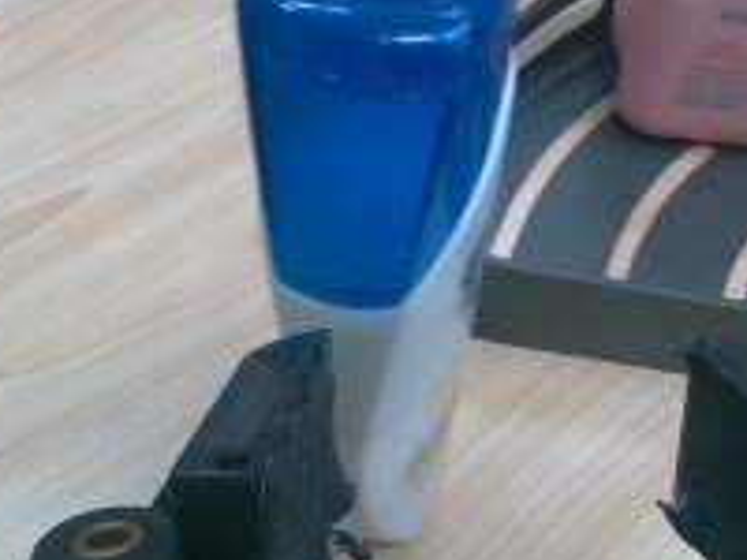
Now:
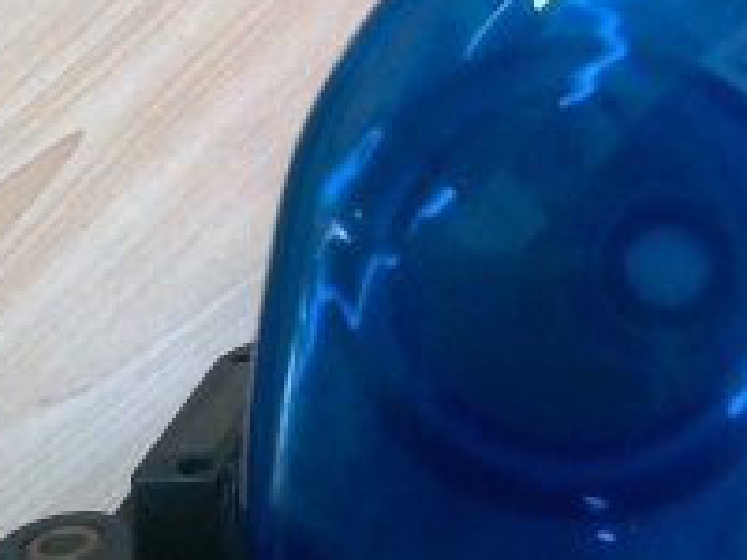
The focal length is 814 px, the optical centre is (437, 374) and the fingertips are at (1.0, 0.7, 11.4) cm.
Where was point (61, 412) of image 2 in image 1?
[10, 385]
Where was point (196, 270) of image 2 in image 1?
[154, 294]
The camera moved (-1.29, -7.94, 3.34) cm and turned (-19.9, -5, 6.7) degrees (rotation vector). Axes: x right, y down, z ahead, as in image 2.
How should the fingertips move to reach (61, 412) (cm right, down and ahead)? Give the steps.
Same point in image 1: (10, 385)
Lens distortion: small
Corrected for the turn = (10, 385) rotated by (19.9, 5, -6.7) degrees = (68, 146)
Parallax in y = 146 − 412 = -266 px
Pixels from centre = 146 − 374 = -228 px
Depth = (focal length × move down − pixels from centre × move ahead) ÷ parallax = (814 × (-7.94) − (-228) × 3.34) ÷ (-266) = (-6463.16 − (-761.52)) ÷ (-266) = -5701.64 ÷ (-266) = 21.4 cm
Right of the camera = (x − centre x) × depth ÷ focal length = (61 − 437) × 21.4 ÷ 814 = -9.9 cm
Down from the camera = (y − centre y) × depth ÷ focal length = (412 − 374) × 21.4 ÷ 814 = 1.0 cm
Offset = (right, down, depth) − fingertips = (-9.9, 1.0, 21.4) − (1.0, 0.7, 11.4) = (-10.9, 0.3, 10.0) cm
Between the fingers? no
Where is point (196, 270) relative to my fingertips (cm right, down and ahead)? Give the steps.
Same point in image 1: (154, 294)
Lens distortion: small
Corrected for the turn = (154, 294) rotated by (19.9, 5, -6.7) degrees = (185, 26)
Parallax in y = 26 − 270 = -244 px
Pixels from centre = 26 − 374 = -348 px
Depth = (focal length × move down − pixels from centre × move ahead) ÷ parallax = (814 × (-7.94) − (-348) × 3.34) ÷ (-244) = (-6463.16 − (-1162.32)) ÷ (-244) = -5300.84 ÷ (-244) = 21.7 cm
Right of the camera = (x − centre x) × depth ÷ focal length = (196 − 437) × 21.7 ÷ 814 = -6.4 cm
Down from the camera = (y − centre y) × depth ÷ focal length = (270 − 374) × 21.7 ÷ 814 = -2.8 cm
Offset = (right, down, depth) − fingertips = (-6.4, -2.8, 21.7) − (1.0, 0.7, 11.4) = (-7.4, -3.5, 10.3) cm
Between the fingers? no
